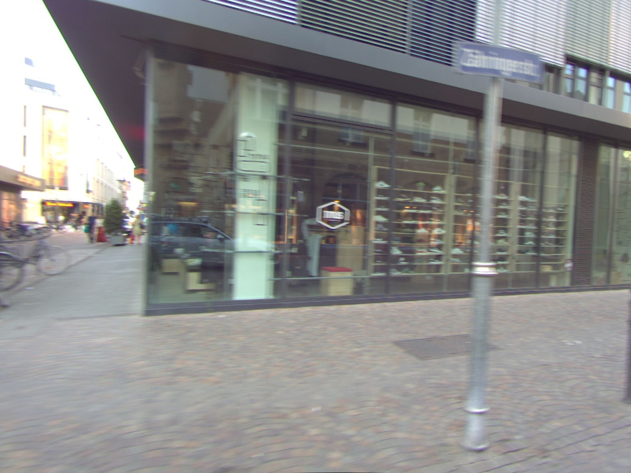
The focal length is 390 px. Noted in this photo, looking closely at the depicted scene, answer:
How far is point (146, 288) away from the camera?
697 centimetres

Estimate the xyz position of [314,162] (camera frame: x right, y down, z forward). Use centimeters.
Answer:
(-4, -316, 1727)

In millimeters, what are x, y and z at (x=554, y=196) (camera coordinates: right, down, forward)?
(6198, -1005, 9680)

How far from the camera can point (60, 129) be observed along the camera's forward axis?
5956 centimetres

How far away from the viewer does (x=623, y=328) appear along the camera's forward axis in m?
5.79

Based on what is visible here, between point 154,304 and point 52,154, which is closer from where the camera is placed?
point 154,304

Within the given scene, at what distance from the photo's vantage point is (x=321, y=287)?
7411 mm

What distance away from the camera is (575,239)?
9294 millimetres

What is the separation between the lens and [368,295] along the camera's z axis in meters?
7.14

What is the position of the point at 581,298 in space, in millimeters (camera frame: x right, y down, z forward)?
(5726, 1291, 7967)

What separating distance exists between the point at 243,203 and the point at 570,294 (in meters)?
7.59

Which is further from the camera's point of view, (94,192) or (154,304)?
(94,192)

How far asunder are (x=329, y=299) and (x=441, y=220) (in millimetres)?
2901

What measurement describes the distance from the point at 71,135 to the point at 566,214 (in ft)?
224

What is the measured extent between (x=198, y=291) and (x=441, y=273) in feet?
15.6

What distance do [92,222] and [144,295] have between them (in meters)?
18.4

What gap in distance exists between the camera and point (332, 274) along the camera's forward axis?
7.18 m

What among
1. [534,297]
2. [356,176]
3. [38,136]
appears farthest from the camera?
[38,136]

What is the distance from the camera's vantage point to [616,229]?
11.4 meters

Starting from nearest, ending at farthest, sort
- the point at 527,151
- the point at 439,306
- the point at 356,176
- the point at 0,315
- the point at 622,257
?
the point at 0,315 < the point at 439,306 < the point at 527,151 < the point at 622,257 < the point at 356,176

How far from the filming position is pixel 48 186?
2332 inches

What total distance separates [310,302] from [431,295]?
2622 millimetres

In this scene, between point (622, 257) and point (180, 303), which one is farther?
point (622, 257)
